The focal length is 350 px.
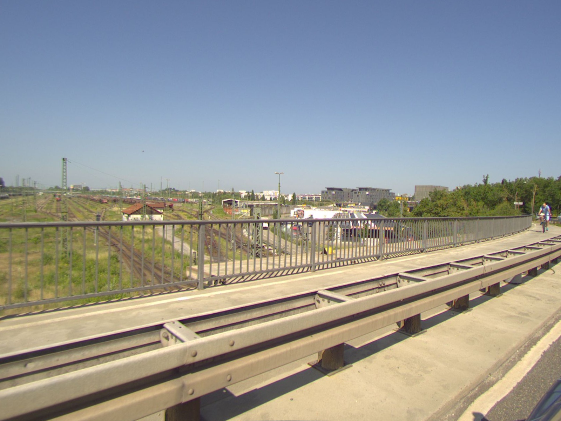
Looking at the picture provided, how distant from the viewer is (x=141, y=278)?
4255cm

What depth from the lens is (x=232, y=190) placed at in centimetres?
6459

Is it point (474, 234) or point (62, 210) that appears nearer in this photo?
point (474, 234)

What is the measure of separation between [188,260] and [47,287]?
17272 millimetres

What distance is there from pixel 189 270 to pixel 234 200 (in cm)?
2114

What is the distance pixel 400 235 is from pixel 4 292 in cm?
3916

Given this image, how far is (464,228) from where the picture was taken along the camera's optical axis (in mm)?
11850

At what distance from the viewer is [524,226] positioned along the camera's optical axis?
20.8 meters

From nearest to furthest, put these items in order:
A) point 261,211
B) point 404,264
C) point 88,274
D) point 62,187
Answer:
point 404,264 < point 261,211 < point 88,274 < point 62,187

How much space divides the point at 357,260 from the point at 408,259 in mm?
1420

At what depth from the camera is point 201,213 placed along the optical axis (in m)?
43.3

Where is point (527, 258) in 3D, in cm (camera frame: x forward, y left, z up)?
(594, -430, -80)

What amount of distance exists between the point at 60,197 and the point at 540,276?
55.5 meters

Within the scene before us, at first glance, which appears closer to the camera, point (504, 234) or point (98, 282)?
point (504, 234)

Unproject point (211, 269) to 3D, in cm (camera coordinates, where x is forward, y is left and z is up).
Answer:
(4768, 932, -771)

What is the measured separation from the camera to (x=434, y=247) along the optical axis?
10.9m

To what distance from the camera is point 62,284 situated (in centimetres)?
3637

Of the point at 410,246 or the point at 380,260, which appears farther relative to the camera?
the point at 410,246

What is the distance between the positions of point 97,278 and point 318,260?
119 feet

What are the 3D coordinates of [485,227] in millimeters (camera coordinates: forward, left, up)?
(13579, -8117, -633)

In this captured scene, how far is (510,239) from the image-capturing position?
48.7 feet

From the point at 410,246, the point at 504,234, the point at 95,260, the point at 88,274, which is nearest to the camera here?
the point at 410,246

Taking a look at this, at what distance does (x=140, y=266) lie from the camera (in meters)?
49.2
